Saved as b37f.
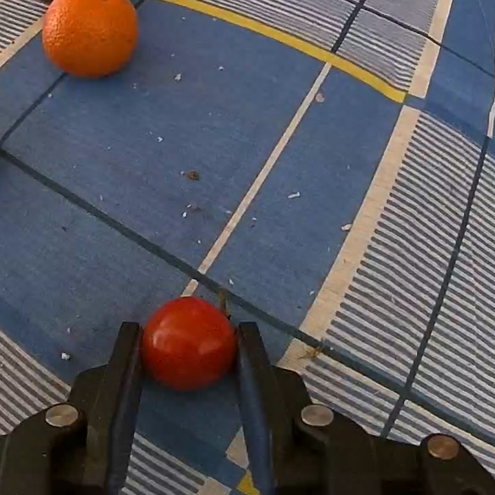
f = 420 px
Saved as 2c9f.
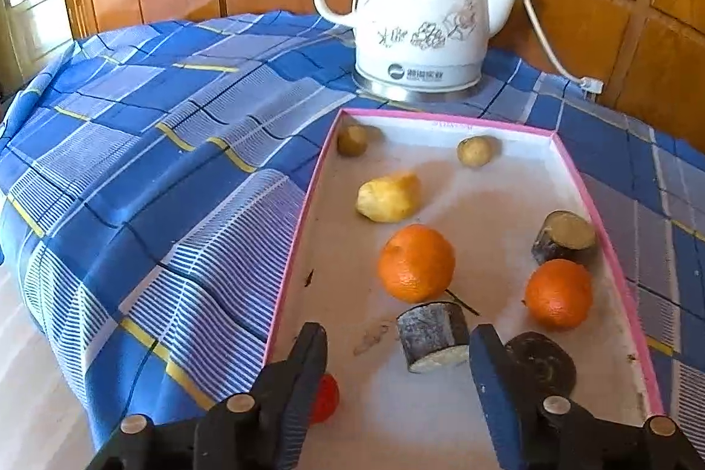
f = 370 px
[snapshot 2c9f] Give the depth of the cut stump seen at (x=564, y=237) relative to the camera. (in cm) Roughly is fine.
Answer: 22
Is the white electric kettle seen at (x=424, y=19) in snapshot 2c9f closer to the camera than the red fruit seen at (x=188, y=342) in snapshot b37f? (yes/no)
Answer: no
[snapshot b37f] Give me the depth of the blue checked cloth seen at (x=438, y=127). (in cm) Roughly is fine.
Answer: 15
